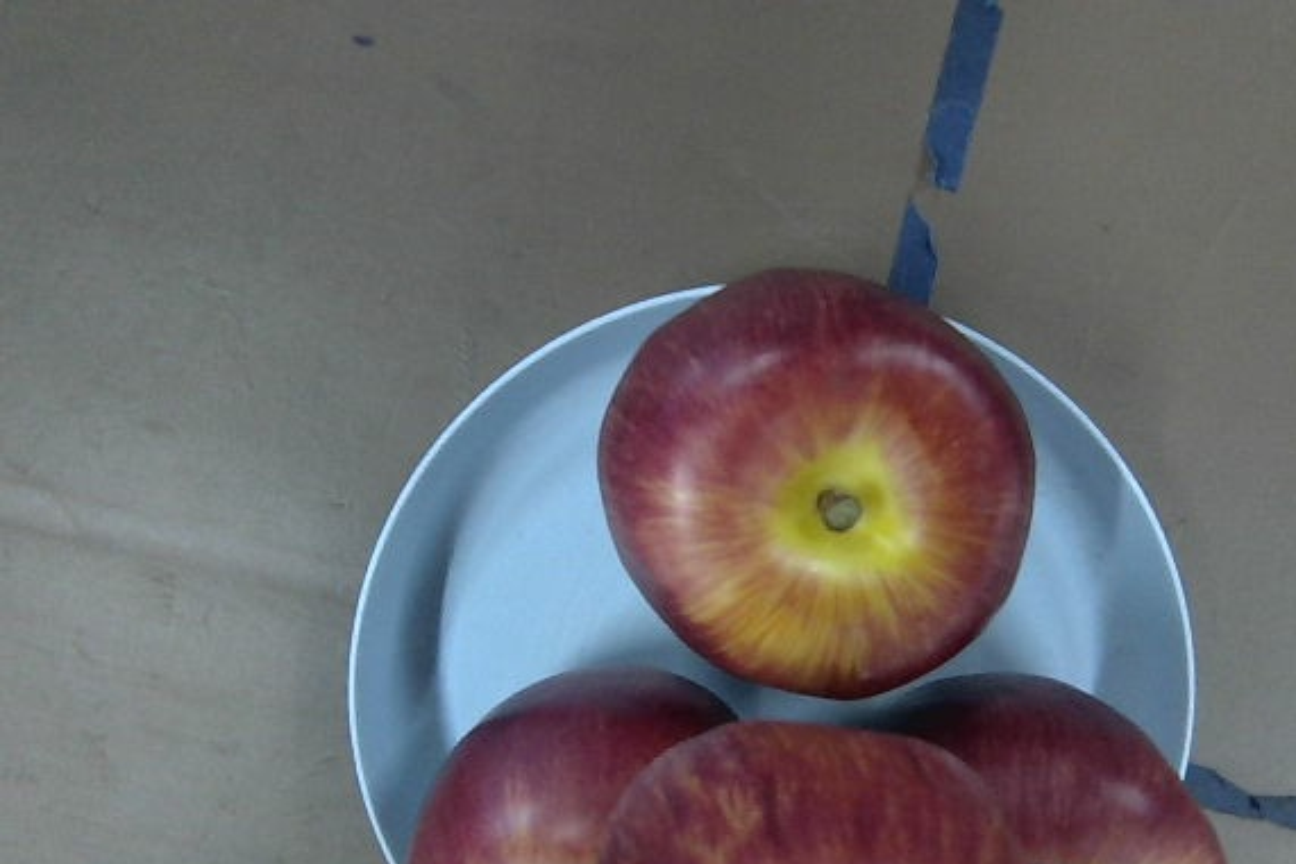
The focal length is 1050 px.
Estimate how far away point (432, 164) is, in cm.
22.8
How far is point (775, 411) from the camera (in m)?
0.166
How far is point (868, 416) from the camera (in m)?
0.168
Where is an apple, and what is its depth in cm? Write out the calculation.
Pixel: (820, 452)
Edge pixels: (663, 327), (972, 636)
Span in the image = √((972 - 663)² + (636 - 327)²) = 437 px
Real span ≈ 7.5 cm
Distance from the camera = focal length × real span / span in the image = 1050 × 7.5 / 437 = 18.0 cm
